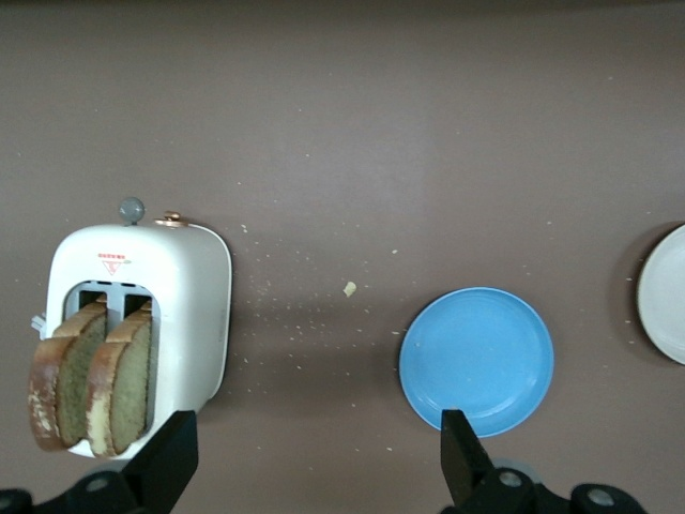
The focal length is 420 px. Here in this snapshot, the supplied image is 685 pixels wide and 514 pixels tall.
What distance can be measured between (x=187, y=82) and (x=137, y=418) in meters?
0.393

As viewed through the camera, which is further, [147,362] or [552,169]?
[552,169]

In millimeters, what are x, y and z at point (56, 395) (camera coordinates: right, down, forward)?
(-221, 102, 313)

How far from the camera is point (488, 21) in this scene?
0.517 meters

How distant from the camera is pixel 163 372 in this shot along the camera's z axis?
1.248ft

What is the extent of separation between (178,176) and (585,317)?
566mm

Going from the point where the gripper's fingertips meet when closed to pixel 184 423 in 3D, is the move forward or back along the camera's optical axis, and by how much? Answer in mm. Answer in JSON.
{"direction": "back", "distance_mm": 26}

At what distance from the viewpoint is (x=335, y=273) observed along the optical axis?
539 millimetres

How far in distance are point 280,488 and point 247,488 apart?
0.148 ft

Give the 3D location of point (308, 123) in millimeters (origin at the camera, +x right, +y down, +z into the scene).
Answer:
(-48, -174, 523)

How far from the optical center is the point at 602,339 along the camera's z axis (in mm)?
553

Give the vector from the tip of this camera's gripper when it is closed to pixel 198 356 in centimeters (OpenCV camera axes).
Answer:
(-14.1, 3.4, 25.9)

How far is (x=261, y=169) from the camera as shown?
526mm

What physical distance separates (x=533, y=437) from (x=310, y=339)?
1.093 ft

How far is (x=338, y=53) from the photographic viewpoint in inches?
20.33

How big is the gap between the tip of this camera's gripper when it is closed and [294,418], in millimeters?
421

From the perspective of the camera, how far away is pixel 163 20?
50.9 centimetres

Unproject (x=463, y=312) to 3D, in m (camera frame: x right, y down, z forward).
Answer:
(0.153, 0.066, 0.540)

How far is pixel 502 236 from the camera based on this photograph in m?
0.540

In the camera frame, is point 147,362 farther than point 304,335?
No

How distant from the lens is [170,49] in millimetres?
512

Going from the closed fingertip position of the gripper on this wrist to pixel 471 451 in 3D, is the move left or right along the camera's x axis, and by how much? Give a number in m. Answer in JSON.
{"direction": "right", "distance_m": 0.046}

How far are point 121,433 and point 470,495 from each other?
12.82 inches

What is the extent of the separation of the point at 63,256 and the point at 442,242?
416 millimetres

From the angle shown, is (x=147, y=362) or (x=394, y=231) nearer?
(x=147, y=362)
